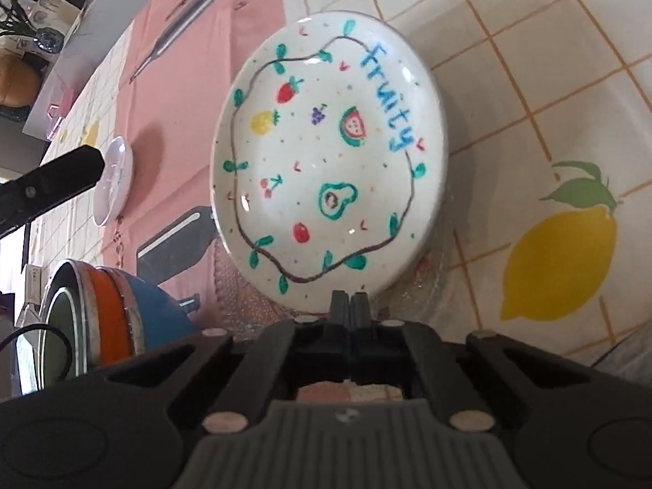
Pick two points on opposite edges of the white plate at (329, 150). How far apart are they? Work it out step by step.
True size ≈ 12.6 cm
Opposite edges: (292, 309), (366, 15)
Size in pixels = √((366 − 292)² + (309 − 15)²) = 303 px
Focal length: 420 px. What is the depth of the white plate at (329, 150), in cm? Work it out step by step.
Distance = focal length × true size ÷ size in pixels = 420 × 12.6 ÷ 303 = 17.5 cm
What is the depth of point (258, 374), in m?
0.071
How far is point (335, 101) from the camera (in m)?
0.179
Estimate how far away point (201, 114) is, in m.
0.323
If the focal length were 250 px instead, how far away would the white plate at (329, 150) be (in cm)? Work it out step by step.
Distance = focal length × true size ÷ size in pixels = 250 × 12.6 ÷ 303 = 10.4 cm
